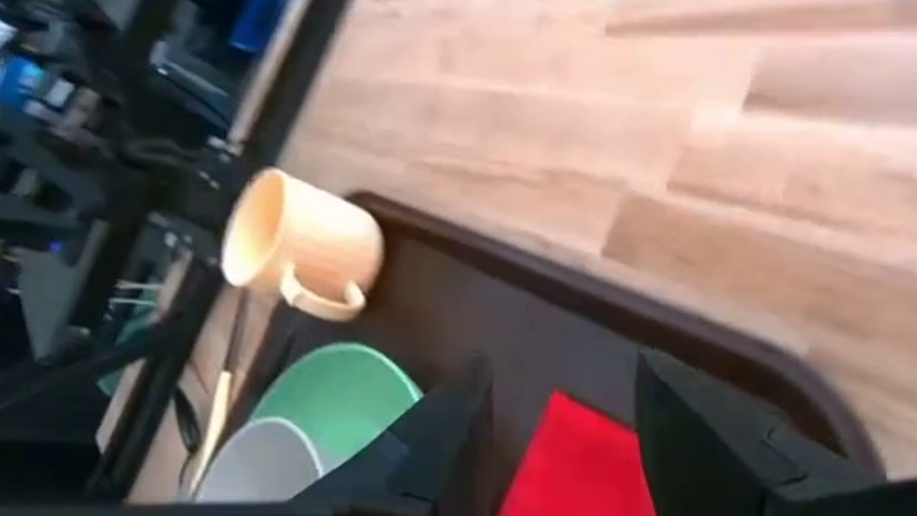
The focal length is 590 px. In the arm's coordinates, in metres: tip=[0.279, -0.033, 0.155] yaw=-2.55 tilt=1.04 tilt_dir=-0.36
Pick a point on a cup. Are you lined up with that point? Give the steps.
Cup: at (304, 238)
Going straight down, the gripper lands at: (844, 454)
Offset right in the picture ≈ -0.273 m
Offset up in the picture ≈ 0.153 m
Picture right, in the arm's axes = (cos(yaw), sin(yaw)) = (cos(-2.55), sin(-2.55)) = (-0.830, -0.558)
Picture up, in the arm's axes = (-sin(yaw), cos(yaw)) = (0.558, -0.830)
Move = offset right × picture right + offset up × picture up = -0.273 × (-0.830, -0.558) + 0.153 × (0.558, -0.830) = (0.312, 0.025) m
Target = tip + move = (0.279, -0.033) + (0.312, 0.025) = (0.591, -0.008) m
Length of the move = √(0.312² + 0.025²) = 0.313 m
Lined up (within 0.02 m)? 0.313 ≥ 0.02, so no
